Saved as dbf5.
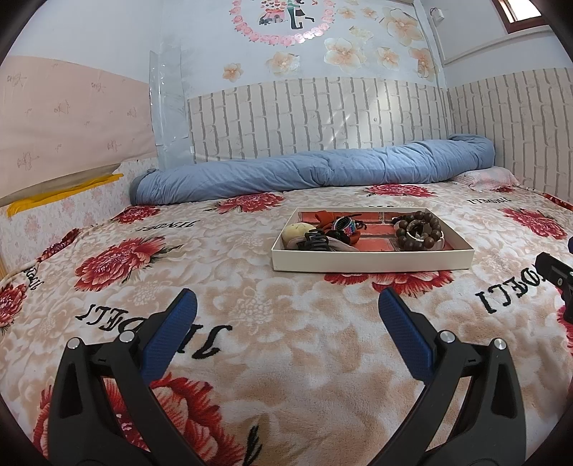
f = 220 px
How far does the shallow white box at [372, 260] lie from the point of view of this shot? 29.7cm
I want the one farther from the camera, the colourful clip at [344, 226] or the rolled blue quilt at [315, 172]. The rolled blue quilt
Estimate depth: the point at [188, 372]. 16.3cm
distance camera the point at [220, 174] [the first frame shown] 95.1cm
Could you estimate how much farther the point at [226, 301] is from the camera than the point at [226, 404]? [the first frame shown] 14.4cm
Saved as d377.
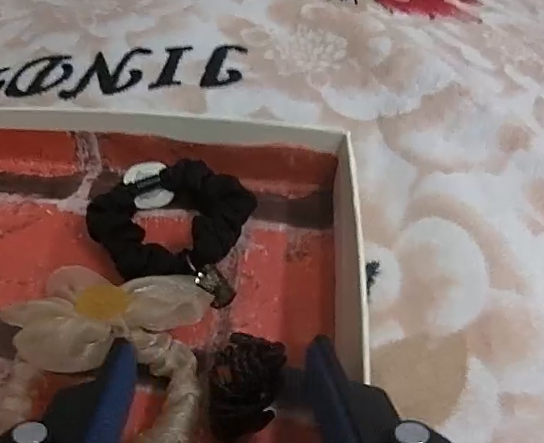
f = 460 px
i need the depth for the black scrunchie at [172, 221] 19.4cm
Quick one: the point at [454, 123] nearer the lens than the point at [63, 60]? Yes
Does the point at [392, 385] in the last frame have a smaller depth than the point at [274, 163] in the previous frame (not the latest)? Yes
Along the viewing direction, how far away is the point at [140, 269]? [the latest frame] 16.3cm
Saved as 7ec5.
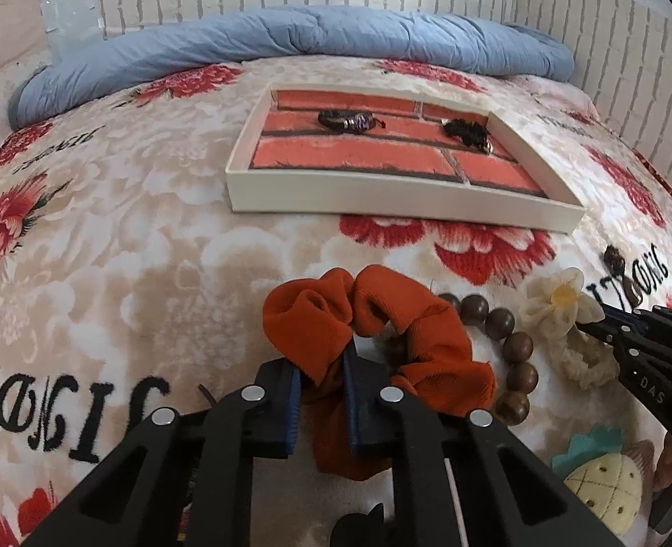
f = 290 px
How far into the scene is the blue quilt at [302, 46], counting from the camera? 58.6cm
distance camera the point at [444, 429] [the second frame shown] 14.2cm
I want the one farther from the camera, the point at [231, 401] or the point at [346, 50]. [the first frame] The point at [346, 50]
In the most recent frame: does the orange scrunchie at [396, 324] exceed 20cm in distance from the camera No
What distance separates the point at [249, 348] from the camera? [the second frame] 14.3cm
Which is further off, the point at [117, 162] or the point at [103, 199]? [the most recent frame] The point at [117, 162]
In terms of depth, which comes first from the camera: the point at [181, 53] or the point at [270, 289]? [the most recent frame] The point at [270, 289]
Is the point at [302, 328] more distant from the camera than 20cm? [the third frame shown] No
